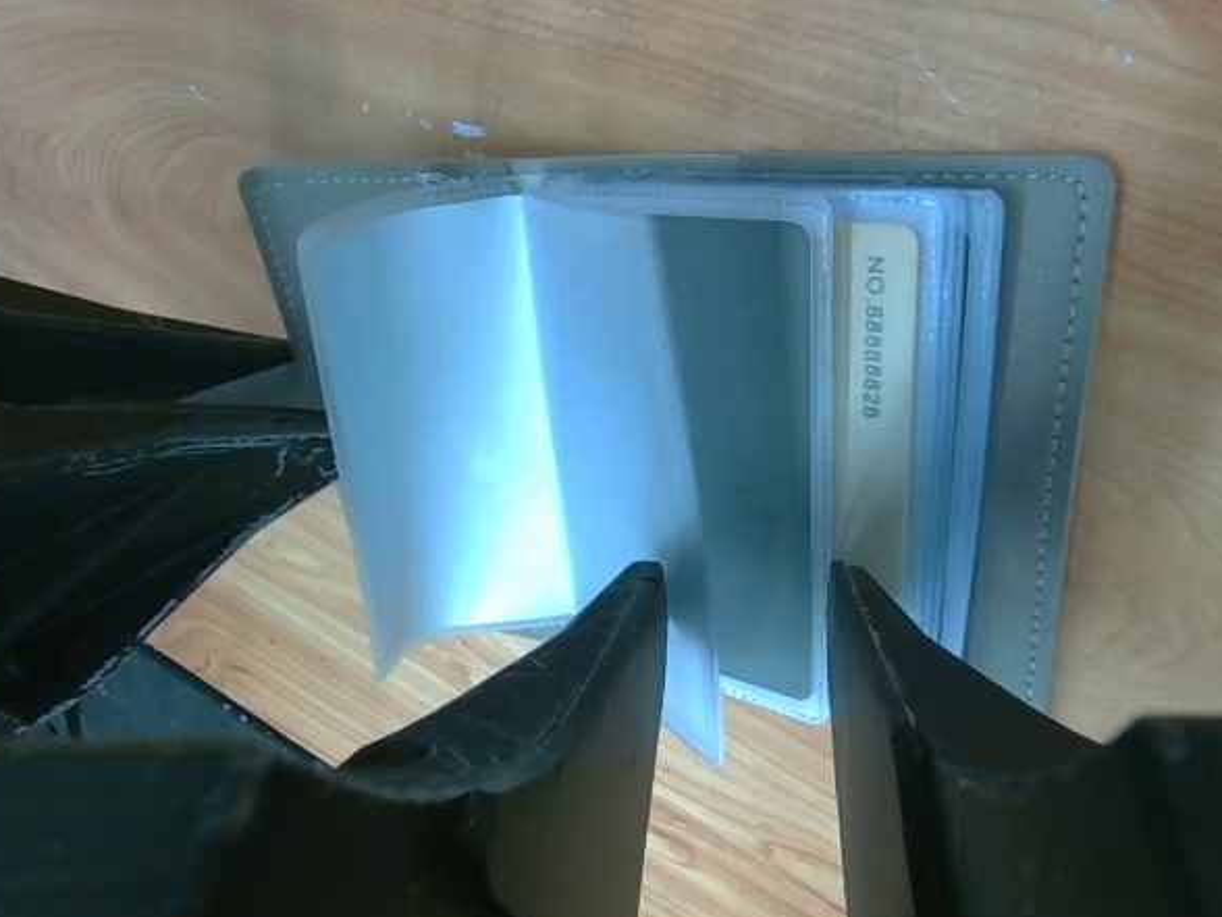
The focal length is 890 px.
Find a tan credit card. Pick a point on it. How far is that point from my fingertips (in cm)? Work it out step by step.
Where the fingertips would meet: pixel (707, 585), depth ≈ 14.9 cm
Tan credit card: pixel (878, 244), depth ≈ 12.9 cm
Ahead = object depth − fingertip depth = 12.9 − 14.9 = -2.0 cm
Right of the fingertips ≈ 2.5 cm
Down from the fingertips ≈ -5.2 cm
Total distance = √(ahead² + right² + down²) = √((-2.0)² + 2.5² + (-5.2)²) = 6.1 cm
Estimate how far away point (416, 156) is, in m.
0.180
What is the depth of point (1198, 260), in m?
0.124
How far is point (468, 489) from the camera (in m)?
0.170
